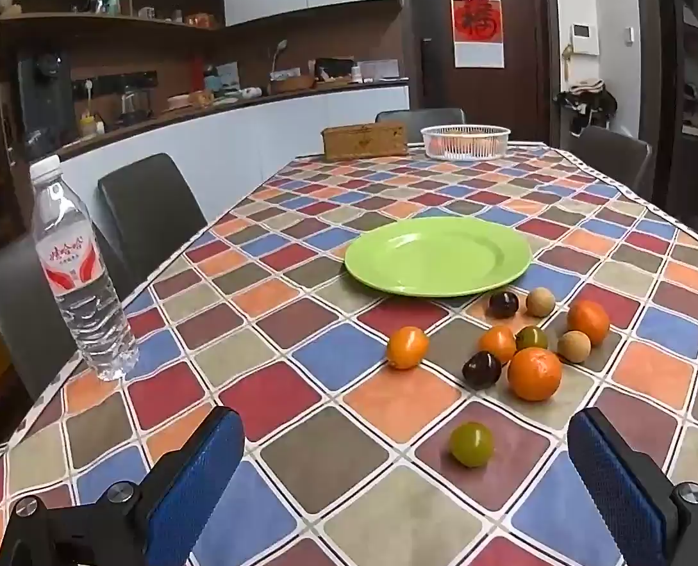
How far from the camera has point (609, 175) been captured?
0.771 metres

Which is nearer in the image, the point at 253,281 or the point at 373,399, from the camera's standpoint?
the point at 373,399

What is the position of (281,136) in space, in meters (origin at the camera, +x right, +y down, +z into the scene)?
(-0.409, -0.850, 2.168)

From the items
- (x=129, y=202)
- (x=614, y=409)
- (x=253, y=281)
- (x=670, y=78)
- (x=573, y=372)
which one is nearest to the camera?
(x=614, y=409)

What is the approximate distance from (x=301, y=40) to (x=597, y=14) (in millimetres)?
1906

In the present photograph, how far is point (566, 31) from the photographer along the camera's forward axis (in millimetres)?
1839

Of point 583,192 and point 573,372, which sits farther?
point 583,192

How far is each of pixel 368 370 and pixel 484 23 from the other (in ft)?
8.659

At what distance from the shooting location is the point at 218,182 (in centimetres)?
172.8

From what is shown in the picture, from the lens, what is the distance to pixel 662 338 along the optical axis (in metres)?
0.278

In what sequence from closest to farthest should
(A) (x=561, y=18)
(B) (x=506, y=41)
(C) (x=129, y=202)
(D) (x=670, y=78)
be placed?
(C) (x=129, y=202)
(D) (x=670, y=78)
(A) (x=561, y=18)
(B) (x=506, y=41)

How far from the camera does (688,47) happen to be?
5.137ft

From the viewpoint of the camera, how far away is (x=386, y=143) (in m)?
1.130

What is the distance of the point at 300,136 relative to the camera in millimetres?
2158

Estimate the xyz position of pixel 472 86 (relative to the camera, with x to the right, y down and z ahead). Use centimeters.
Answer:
(77.7, -131.8, 229.5)

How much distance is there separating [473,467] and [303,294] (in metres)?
0.284

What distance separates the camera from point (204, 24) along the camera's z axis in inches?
72.57

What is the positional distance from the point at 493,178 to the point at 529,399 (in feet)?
2.235

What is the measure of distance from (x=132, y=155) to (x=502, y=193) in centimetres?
114.4

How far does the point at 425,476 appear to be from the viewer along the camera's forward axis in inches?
8.56

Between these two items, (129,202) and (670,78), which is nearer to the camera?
(129,202)

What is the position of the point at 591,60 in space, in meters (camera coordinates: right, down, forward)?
(1.486, -1.472, 1.882)

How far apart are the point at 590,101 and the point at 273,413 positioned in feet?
7.868
